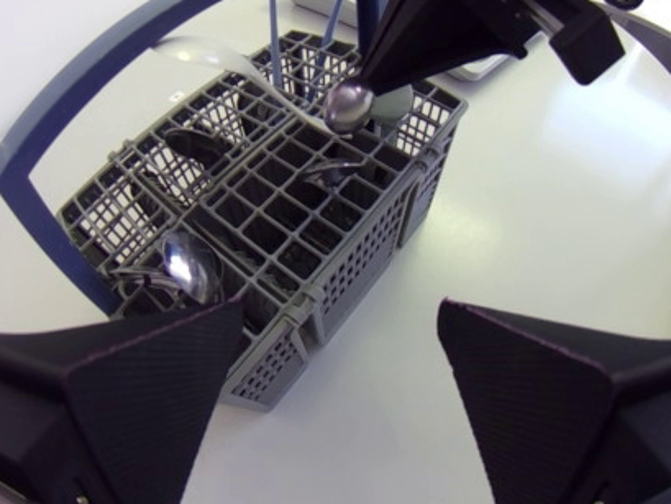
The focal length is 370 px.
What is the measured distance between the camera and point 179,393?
0.236 feet

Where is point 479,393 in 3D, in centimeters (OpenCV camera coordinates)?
(3.2, 3.2, 7.5)

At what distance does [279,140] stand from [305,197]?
3.9 cm

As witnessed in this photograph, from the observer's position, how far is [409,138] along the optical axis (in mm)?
200

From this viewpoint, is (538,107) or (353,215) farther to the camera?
(538,107)

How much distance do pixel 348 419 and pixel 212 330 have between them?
179mm

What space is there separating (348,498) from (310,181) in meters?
0.202

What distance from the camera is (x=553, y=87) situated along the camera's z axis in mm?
397

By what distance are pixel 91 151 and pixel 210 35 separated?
250 mm

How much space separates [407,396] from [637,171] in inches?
14.84

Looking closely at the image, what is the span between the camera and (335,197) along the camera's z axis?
0.171m

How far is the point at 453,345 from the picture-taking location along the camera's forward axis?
9.3 centimetres

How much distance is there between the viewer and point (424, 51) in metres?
0.139

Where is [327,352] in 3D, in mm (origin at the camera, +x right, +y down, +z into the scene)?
(-6, 71, 257)

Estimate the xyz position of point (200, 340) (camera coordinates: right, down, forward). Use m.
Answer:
(-0.031, 0.021, 0.082)

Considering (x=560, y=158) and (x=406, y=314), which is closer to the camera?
(x=406, y=314)

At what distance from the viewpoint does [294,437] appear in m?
0.229

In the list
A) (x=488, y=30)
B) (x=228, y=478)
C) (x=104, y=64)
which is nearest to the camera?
(x=104, y=64)

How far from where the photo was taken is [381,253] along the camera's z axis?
0.780 ft

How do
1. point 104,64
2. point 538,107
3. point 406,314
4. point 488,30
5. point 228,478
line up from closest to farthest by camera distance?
point 104,64 < point 488,30 < point 228,478 < point 406,314 < point 538,107

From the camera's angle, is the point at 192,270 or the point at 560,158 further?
the point at 560,158

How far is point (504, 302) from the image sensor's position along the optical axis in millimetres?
269

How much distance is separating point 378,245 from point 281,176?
7.4cm
